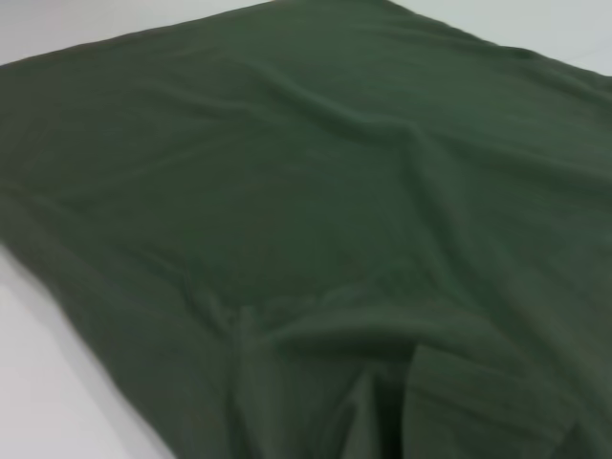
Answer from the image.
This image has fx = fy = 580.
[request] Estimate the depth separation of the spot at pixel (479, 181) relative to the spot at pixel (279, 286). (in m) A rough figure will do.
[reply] 0.07 metres.
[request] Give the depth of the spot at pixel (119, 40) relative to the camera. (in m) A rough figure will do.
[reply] 0.60 metres.
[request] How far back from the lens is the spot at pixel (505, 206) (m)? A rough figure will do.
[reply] 0.36 metres.
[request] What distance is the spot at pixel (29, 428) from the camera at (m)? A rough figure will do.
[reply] 0.24 metres.
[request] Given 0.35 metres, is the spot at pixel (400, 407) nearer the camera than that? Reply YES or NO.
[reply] YES.
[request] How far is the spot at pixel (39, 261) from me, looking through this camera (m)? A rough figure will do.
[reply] 0.33 metres.
